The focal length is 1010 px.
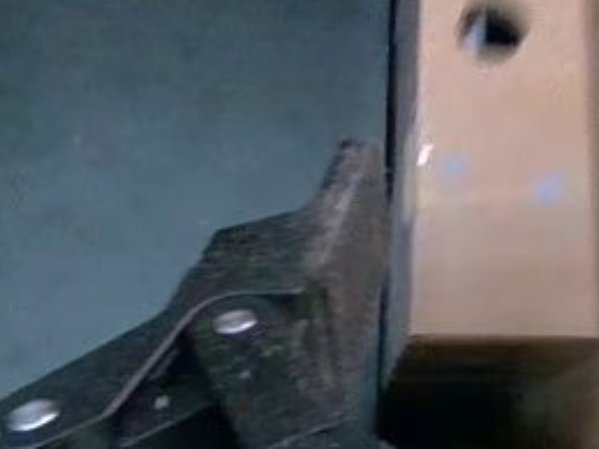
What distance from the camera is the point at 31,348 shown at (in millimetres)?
393

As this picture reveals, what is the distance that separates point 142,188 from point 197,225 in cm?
2.4

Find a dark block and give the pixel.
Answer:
(119, 179)

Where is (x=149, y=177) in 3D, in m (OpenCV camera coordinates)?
(-0.053, -0.018, 0.402)

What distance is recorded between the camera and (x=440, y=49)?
309mm

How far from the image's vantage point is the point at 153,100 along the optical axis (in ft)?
1.331

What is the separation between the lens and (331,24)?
40.8cm

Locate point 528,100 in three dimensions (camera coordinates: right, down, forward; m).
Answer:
(0.070, -0.038, 0.307)

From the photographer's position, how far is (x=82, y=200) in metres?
0.401

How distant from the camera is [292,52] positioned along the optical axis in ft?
1.334

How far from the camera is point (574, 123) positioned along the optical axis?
305mm

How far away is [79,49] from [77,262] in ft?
0.263

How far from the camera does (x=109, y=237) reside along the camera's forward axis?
1.308 feet
